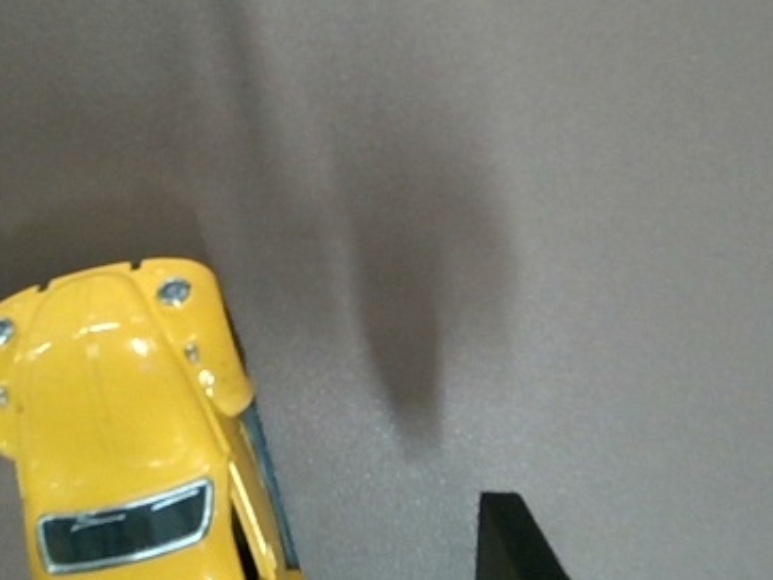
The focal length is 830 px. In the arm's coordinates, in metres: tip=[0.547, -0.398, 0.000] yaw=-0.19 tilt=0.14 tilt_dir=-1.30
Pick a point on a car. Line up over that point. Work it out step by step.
Car: at (109, 381)
Going straight down, the gripper lands at: (237, 537)
Offset right in the picture ≈ -0.020 m
Offset up in the picture ≈ 0.044 m
Picture right, in the arm's axes = (cos(yaw), sin(yaw)) = (cos(-0.19), sin(-0.19)) = (0.982, -0.189)
Picture up, in the arm's axes = (-sin(yaw), cos(yaw)) = (0.189, 0.982)
Move = offset right * picture right + offset up * picture up = -0.020 * (0.982, -0.189) + 0.044 * (0.189, 0.982) = (-0.011, 0.047) m
New position = tip + move = (0.547, -0.398) + (-0.011, 0.047) = (0.536, -0.351) m
Length of the move = sqrt((-0.011)^2 + 0.047^2) = 0.048 m
Lined up to begin with (within 0.02 m)? 0.048 >= 0.02, so no
